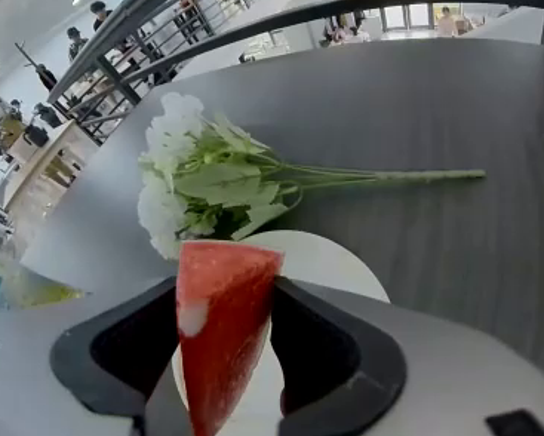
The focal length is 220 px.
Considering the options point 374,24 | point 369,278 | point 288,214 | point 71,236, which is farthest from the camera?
point 374,24

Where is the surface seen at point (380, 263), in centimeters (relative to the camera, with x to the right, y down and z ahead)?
(7.8, 3.4, 16.2)

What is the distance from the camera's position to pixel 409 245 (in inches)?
6.31

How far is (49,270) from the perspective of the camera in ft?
0.989

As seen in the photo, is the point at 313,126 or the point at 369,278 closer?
the point at 369,278

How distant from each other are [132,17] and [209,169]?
687 millimetres

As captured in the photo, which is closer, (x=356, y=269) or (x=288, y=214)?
(x=356, y=269)

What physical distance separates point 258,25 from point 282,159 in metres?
0.422

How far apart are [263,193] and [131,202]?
23.2 cm

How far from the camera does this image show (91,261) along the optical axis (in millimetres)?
272

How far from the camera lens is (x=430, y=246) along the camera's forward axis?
0.505 ft

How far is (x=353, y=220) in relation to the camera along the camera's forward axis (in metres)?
0.182

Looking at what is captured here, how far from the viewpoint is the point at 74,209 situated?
1.182ft

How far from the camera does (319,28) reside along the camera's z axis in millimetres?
3563

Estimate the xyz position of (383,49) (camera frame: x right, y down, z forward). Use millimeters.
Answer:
(174, -233, 263)

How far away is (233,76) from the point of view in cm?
37.4

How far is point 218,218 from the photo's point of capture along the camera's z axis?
22.5 cm

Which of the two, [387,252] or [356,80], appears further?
[356,80]

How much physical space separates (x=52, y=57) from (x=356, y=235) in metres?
6.112

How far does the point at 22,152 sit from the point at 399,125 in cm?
247.5

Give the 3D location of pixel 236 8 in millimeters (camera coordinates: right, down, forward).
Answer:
(-408, -3104, 2442)

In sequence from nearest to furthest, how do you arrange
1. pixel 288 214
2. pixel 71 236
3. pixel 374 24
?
pixel 288 214
pixel 71 236
pixel 374 24

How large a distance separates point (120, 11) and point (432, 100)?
79.4 centimetres
